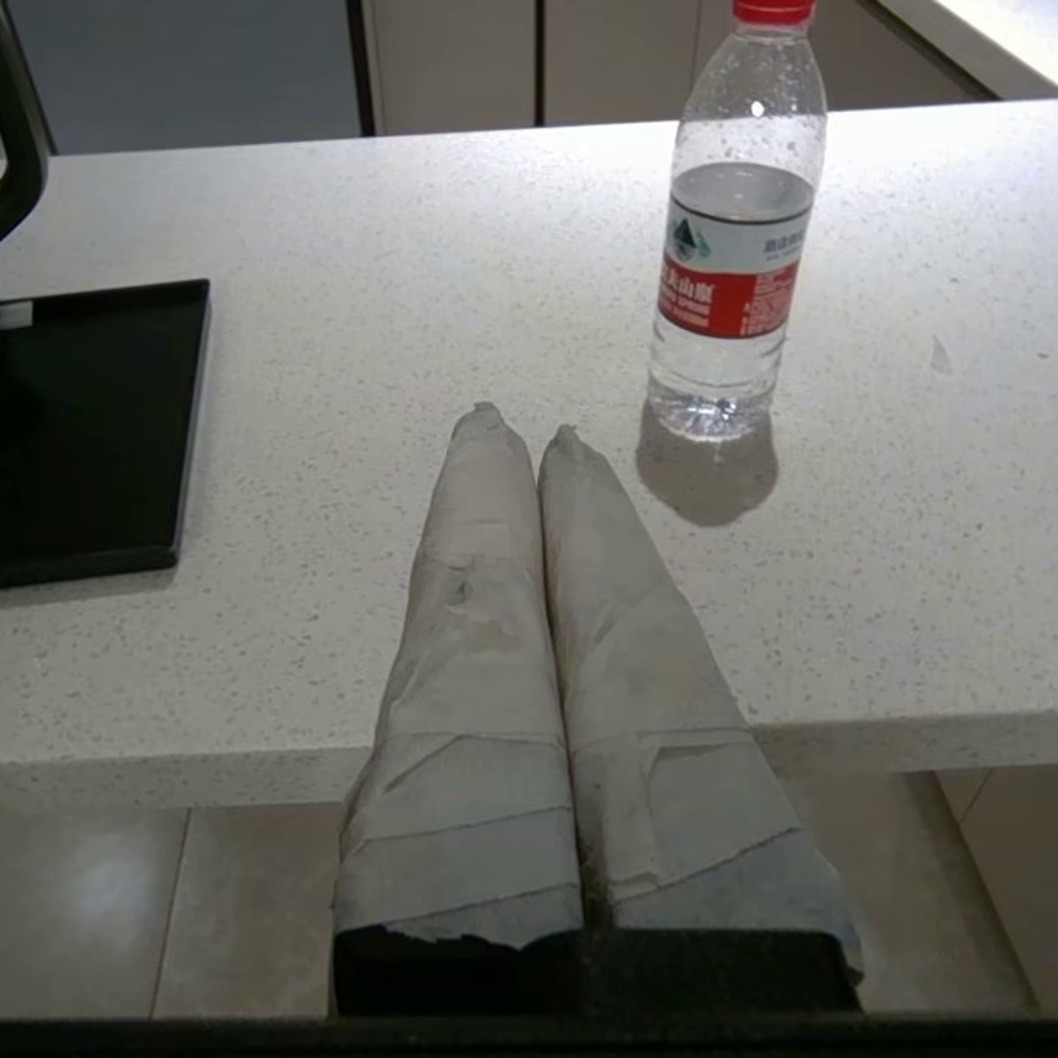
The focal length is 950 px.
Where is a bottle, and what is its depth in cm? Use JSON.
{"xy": [735, 252], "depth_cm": 39.8}
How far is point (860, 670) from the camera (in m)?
0.36
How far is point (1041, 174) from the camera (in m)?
0.65
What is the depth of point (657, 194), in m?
0.66
